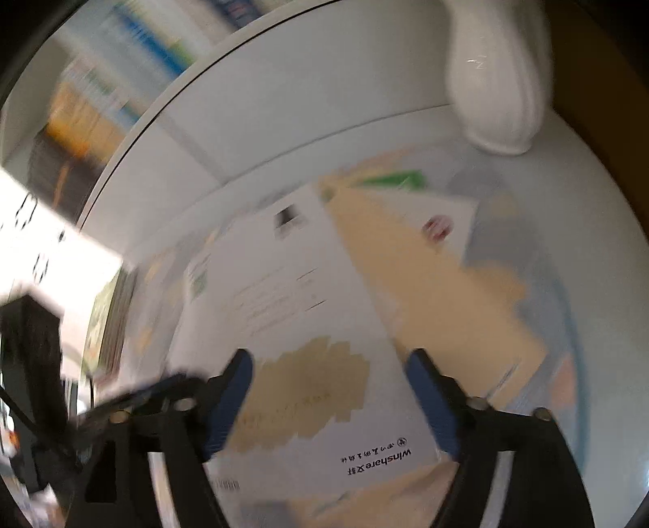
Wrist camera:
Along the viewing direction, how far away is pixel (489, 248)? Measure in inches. about 5.6 in
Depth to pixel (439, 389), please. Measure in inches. about 3.1 in
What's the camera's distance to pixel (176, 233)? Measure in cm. about 37.8 cm
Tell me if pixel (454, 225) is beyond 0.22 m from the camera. no
